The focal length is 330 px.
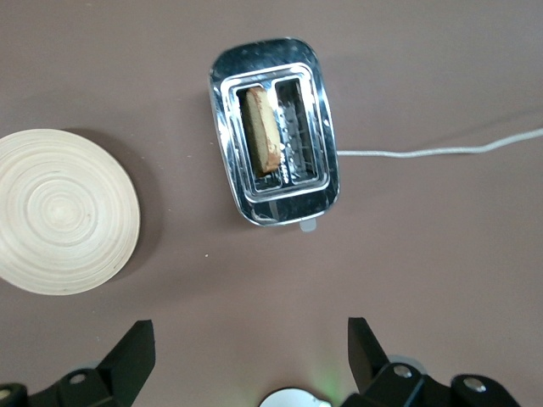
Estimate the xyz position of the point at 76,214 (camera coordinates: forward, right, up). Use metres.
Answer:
(0.599, -0.362, -0.017)

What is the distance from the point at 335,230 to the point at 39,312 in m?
0.611

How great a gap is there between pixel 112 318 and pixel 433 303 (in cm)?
66.7

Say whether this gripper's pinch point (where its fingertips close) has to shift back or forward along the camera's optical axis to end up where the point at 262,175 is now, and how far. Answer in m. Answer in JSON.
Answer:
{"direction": "forward", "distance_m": 0.292}

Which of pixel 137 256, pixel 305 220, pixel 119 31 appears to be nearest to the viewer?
pixel 305 220

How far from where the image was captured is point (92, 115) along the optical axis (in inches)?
23.26

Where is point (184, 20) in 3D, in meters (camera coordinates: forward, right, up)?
(0.571, -0.156, 0.323)

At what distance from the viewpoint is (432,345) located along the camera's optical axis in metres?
0.711

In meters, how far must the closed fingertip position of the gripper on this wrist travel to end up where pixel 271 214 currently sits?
0.301

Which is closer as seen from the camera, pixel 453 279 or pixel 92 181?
pixel 92 181

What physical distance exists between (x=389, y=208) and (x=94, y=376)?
62.0 centimetres

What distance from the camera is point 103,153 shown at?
0.570 meters

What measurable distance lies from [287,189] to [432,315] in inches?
18.89

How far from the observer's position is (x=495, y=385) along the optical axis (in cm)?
9.5

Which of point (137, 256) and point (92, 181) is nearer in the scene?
point (92, 181)

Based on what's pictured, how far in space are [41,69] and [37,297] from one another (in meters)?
0.431

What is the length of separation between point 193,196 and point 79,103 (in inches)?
10.31

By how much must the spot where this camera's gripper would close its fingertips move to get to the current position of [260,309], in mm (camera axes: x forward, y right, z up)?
(507, -17, -155)

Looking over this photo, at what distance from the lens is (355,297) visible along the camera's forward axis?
680 mm

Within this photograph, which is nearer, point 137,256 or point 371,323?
point 137,256

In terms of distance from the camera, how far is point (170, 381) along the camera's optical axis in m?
0.684

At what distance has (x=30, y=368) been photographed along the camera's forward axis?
66.0 centimetres

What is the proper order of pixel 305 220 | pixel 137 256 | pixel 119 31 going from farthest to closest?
pixel 137 256 → pixel 119 31 → pixel 305 220

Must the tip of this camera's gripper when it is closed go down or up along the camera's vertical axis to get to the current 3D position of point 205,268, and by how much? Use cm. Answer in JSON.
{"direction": "down", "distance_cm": 6.6}

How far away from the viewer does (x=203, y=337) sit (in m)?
0.673

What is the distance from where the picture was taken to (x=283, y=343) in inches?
27.03

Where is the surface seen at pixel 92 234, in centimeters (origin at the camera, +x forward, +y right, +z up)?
(60.5, -33.7, -5.5)
